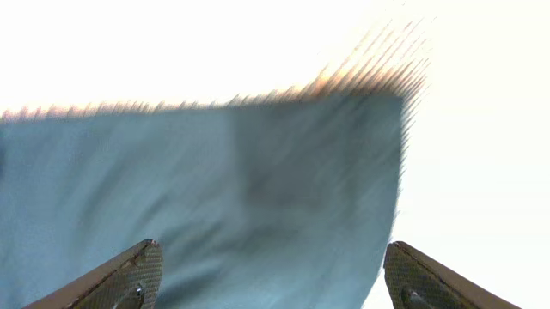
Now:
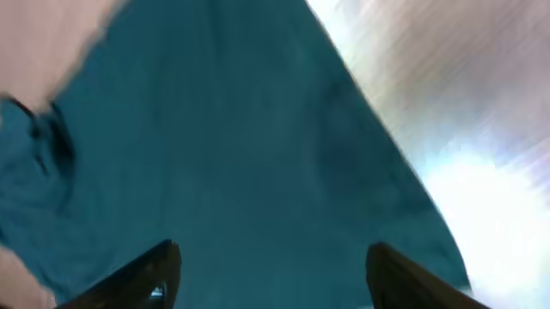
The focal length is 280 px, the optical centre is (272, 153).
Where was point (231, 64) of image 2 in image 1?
out of view
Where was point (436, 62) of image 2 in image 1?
out of view
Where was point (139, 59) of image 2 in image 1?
out of view
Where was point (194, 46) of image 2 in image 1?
out of view
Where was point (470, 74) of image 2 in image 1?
out of view
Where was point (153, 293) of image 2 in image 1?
on the gripper
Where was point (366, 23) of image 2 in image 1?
out of view
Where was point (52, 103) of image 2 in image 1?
out of view
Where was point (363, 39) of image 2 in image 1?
out of view
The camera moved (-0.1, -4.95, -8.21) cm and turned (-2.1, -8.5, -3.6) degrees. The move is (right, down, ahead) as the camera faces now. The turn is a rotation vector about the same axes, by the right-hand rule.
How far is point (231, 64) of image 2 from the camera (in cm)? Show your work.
In image 1: out of view, so can't triangulate
Depth by eye ≈ 23.8 cm
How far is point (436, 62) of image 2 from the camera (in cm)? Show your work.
In image 1: out of view, so can't triangulate
Depth by eye ≈ 19.7 cm
